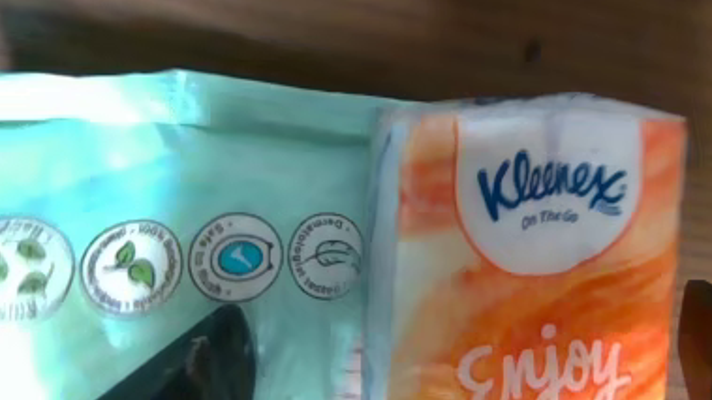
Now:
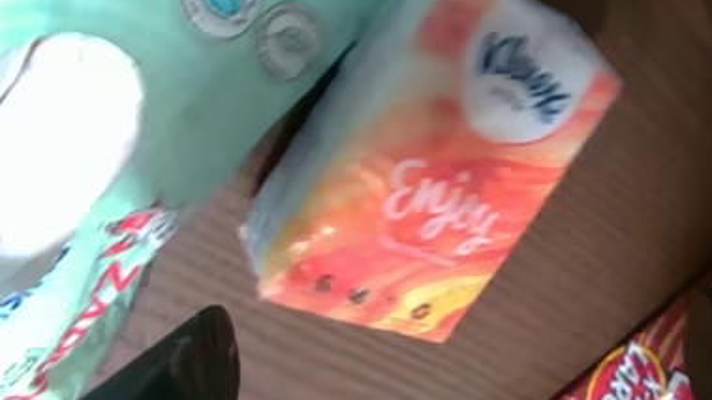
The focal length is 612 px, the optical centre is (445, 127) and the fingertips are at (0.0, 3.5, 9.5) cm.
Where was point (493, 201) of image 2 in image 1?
[603, 334]
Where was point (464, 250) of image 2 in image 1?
out of view
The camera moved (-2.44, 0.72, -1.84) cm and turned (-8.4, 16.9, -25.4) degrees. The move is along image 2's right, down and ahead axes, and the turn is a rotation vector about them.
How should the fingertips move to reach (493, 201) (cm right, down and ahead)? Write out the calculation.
Match in image 1: (603, 334)
Lens distortion: small
Without the rotation = (603, 334) rotated by (8.4, -16.9, 25.4) degrees = (343, 245)
Parallax in x = 343 − 493 = -150 px
Pixels from centre = 343 − 445 = -102 px
Depth = (focal length × move right − pixels from centre × move ahead) / parallax = (612 × (-2.44) − (-102) × (-1.84)) / (-150) = (-1493.28 − 187.68) / (-150) = -1680.96 / (-150) = 11.2 cm
Right of the camera = (x − centre x) × depth / focal length = (493 − 445) × 11.2 / 612 = 0.9 cm
Down from the camera = (y − centre y) × depth / focal length = (201 − 127) × 11.2 / 612 = 1.4 cm
Offset = (right, down, depth) − fingertips = (0.9, 1.4, 11.2) − (0.0, 3.5, 9.5) = (0.9, -2.1, 1.7) cm
Is that point where the fingertips would close? no
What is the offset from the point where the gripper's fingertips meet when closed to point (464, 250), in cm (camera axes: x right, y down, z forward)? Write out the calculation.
Match in image 1: out of view, so can't triangulate
Depth by eye ≈ 12.3 cm
Right of the camera = (x − centre x) × depth / focal length = (464 − 445) × 12.3 / 612 = 0.4 cm
Down from the camera = (y − centre y) × depth / focal length = (250 − 127) × 12.3 / 612 = 2.5 cm
Offset = (right, down, depth) − fingertips = (0.4, 2.5, 12.3) − (0.0, 3.5, 9.5) = (0.4, -1.0, 2.8) cm
Is that point where the fingertips would close? no
